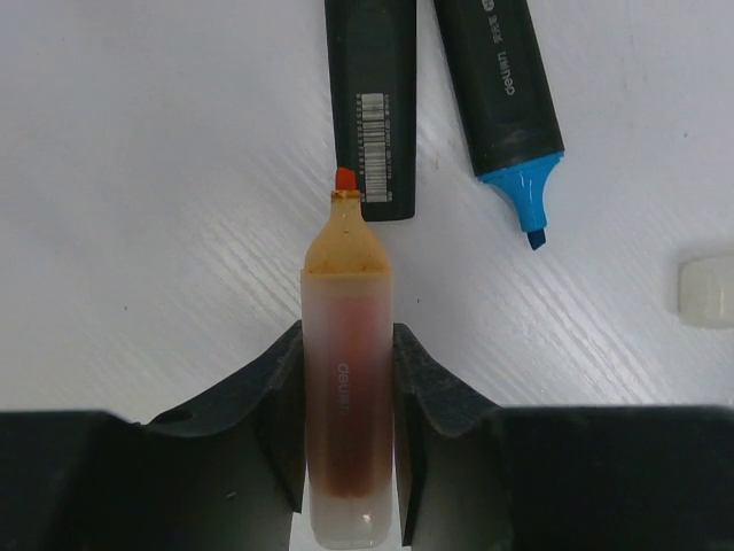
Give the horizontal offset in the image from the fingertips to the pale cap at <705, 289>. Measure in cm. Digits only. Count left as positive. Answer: -11.2
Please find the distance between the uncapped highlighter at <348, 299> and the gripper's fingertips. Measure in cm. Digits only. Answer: 3.6
